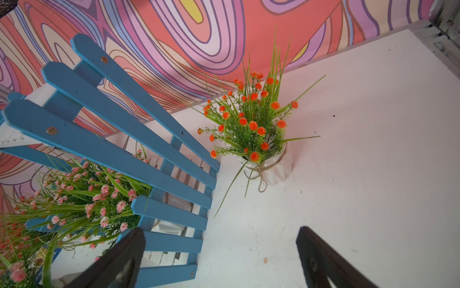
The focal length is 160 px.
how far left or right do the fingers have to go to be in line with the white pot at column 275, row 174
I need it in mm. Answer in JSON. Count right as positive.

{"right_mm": 86}

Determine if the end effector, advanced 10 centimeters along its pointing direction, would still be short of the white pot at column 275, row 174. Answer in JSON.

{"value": true}

